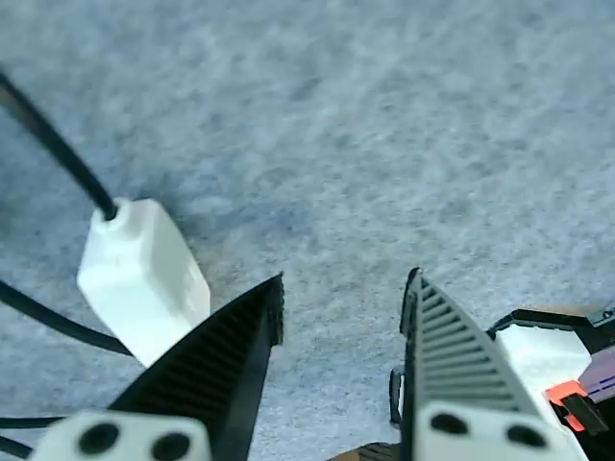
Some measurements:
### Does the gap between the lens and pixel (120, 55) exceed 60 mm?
Yes.

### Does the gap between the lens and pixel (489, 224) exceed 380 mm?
No.

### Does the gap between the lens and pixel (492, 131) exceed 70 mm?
Yes.

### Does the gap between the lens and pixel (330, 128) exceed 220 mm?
No.

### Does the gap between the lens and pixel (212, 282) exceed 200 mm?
No.

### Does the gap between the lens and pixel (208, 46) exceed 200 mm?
No.

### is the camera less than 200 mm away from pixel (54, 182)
Yes.

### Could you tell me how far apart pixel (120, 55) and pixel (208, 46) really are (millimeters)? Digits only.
20

